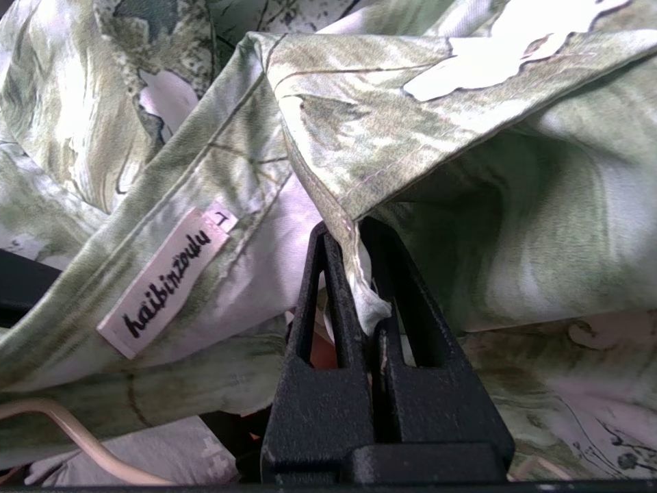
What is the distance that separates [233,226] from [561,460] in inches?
7.99

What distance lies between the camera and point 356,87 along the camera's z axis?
0.385 ft

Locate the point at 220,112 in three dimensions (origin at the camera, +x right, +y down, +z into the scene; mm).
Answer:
(-35, -43, 142)

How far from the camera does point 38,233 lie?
15.5 cm

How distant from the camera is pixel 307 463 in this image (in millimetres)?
67

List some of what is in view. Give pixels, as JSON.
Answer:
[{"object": "light green floral-print short-sleeved shirt", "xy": [564, 226]}]

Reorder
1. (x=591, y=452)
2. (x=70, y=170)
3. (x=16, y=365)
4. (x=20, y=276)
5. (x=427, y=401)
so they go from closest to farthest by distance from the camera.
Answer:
(x=427, y=401)
(x=16, y=365)
(x=20, y=276)
(x=70, y=170)
(x=591, y=452)

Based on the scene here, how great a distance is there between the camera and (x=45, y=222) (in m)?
0.159

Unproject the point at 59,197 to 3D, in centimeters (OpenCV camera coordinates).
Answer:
(-10.5, -1.9, 16.9)

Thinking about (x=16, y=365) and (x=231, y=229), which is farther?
(x=231, y=229)

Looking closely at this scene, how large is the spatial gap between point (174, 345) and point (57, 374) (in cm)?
2.9

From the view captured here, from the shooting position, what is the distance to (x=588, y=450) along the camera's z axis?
20.8cm

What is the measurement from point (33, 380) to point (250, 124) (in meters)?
0.094

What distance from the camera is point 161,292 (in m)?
0.119

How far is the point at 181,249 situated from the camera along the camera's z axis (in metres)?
0.123

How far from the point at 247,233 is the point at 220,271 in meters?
0.014

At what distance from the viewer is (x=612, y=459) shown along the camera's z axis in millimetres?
202

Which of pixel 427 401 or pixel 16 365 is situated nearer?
pixel 427 401
